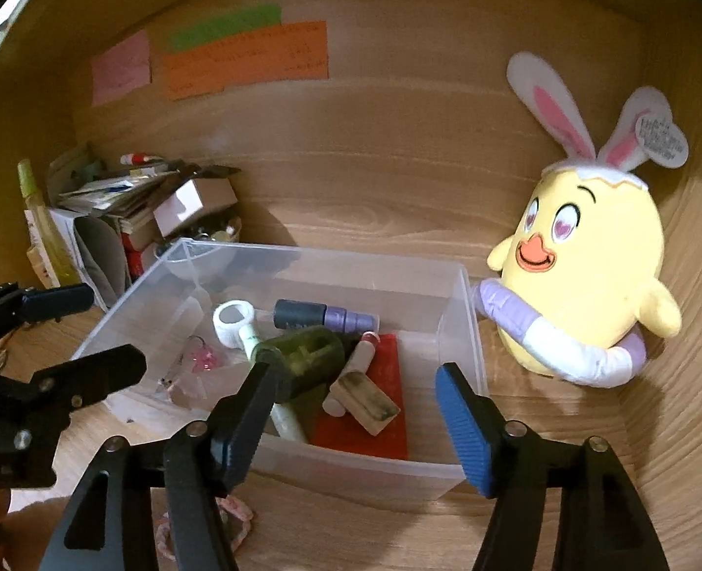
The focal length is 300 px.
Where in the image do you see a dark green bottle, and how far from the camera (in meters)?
(305, 358), 0.179 meters

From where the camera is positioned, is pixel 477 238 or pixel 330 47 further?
pixel 477 238

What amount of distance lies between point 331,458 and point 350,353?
11.4cm

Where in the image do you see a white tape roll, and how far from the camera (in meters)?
(232, 319), 0.252 meters

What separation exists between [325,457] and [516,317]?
0.474ft

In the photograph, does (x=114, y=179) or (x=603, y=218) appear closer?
(x=603, y=218)

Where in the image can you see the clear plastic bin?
[457,321]

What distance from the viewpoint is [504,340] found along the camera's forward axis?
226mm

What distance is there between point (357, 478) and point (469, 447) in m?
0.081

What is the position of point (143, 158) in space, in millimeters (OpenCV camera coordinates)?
(-273, -170, 306)

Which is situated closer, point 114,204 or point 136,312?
point 136,312

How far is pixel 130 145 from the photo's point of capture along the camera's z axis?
0.317 m

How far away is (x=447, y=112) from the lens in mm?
239

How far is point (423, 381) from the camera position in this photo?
8.97 inches

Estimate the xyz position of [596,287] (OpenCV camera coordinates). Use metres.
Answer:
(0.156, 0.000, 0.146)

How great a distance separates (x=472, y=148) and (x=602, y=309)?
18.7cm

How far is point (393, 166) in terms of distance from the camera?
0.284 m

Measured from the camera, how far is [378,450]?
0.154 metres

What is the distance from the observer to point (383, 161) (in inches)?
11.13

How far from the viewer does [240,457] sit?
0.231 feet
